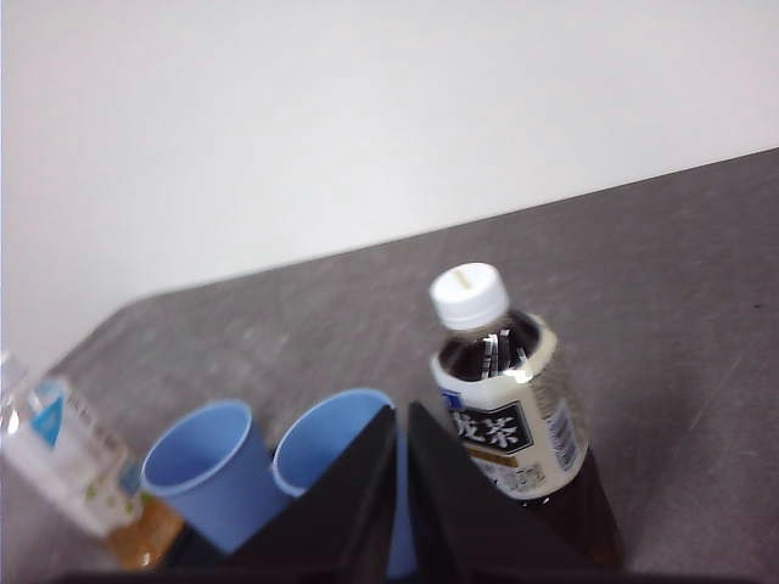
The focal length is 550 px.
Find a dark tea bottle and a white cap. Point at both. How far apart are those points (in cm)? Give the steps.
Dark tea bottle: at (499, 368), depth ≈ 24.1 cm
White cap: at (469, 295), depth ≈ 24.0 cm
Difference in the image plane ≈ 3.5 cm
Depth difference = 24.1 - 24.0 = 0.1 cm
Straight-line distance = √(difference in the image plane² + depth difference²) = √(3.5² + 0.1²) = 3.5 cm
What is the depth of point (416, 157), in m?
0.747
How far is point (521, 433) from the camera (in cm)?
25.2
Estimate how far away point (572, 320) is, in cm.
52.1
